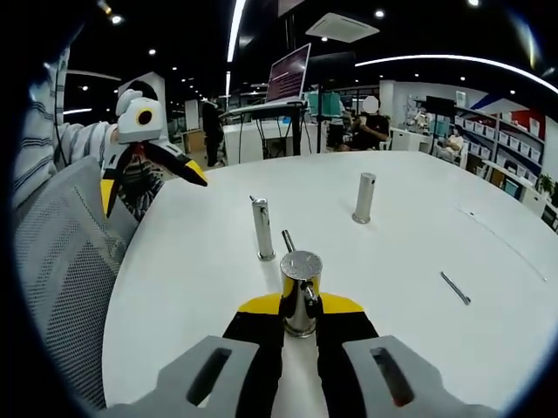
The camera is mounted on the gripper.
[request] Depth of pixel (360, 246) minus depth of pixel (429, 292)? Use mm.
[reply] About 68 millimetres.
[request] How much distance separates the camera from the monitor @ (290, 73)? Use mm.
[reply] About 557 millimetres.
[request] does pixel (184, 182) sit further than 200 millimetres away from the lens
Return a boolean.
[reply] True
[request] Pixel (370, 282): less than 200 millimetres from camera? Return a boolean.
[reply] True
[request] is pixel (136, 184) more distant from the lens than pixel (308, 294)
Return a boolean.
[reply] True
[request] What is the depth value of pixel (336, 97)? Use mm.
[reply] About 1512 millimetres.
